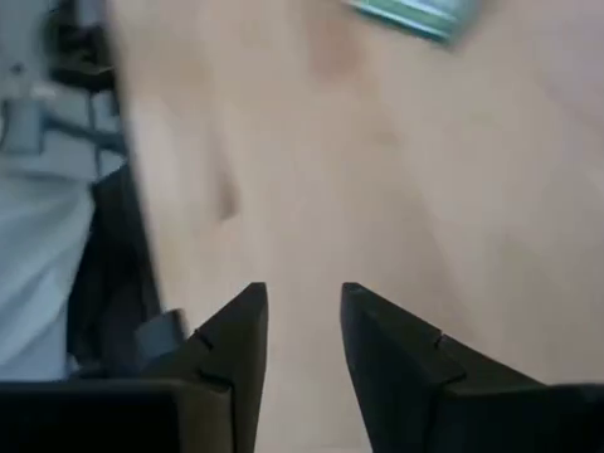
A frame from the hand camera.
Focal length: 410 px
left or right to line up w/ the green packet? right
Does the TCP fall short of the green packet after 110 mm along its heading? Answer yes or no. no
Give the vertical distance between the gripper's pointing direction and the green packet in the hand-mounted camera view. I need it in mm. 75 mm up
